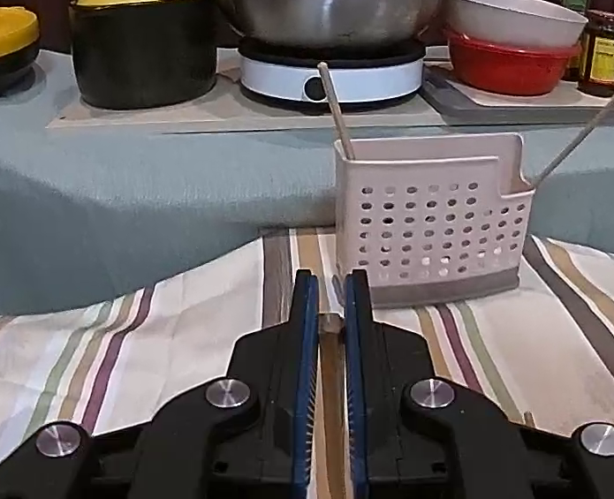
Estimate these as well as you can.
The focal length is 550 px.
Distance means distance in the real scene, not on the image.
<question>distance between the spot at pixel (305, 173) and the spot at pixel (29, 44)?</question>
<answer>The spot at pixel (29, 44) lies at a distance from the spot at pixel (305, 173) of about 471 millimetres.</answer>
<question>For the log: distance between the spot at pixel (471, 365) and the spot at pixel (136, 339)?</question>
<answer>The real-world distance between the spot at pixel (471, 365) and the spot at pixel (136, 339) is approximately 291 millimetres.</answer>
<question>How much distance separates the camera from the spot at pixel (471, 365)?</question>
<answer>From where the picture was taken, the spot at pixel (471, 365) is about 439 millimetres away.</answer>
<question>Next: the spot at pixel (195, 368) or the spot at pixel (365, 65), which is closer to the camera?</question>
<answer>Between the spot at pixel (195, 368) and the spot at pixel (365, 65), the one more in the foreground is the spot at pixel (195, 368).</answer>
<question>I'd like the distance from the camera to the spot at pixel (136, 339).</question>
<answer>The spot at pixel (136, 339) sits 471 millimetres from the camera.</answer>
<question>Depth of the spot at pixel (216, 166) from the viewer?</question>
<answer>The distance between the lens and the spot at pixel (216, 166) is 621 millimetres.</answer>
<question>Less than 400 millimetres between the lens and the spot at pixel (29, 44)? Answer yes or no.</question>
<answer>no</answer>
